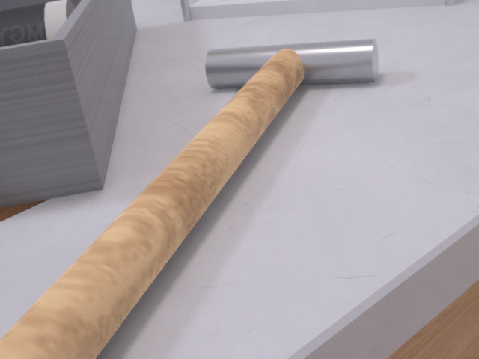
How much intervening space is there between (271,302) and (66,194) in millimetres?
144

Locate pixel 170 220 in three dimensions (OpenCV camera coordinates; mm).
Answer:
(-25, 15, 238)

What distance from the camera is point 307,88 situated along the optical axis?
1.370 feet

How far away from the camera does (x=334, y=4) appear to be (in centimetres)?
61.6

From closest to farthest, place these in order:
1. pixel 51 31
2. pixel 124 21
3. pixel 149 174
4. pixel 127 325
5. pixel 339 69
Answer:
pixel 127 325 → pixel 149 174 → pixel 339 69 → pixel 51 31 → pixel 124 21

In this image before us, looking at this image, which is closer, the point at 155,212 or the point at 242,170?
the point at 155,212

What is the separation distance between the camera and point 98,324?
0.19 metres

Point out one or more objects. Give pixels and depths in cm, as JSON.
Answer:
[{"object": "hammer", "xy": [177, 196], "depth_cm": 24.9}]

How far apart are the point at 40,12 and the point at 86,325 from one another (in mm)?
324

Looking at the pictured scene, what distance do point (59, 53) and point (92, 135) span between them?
0.04 metres

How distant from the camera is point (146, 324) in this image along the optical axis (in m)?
0.21

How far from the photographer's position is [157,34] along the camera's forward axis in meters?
0.65

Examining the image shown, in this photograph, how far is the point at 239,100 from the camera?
0.33 m

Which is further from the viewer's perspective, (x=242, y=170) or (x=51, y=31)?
(x=51, y=31)

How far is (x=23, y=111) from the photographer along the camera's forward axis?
29.9 centimetres

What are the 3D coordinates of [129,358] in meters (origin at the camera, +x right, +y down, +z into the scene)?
(-0.034, 0.055, 0.201)

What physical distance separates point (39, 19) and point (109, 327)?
313 millimetres

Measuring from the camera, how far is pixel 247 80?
0.43 metres
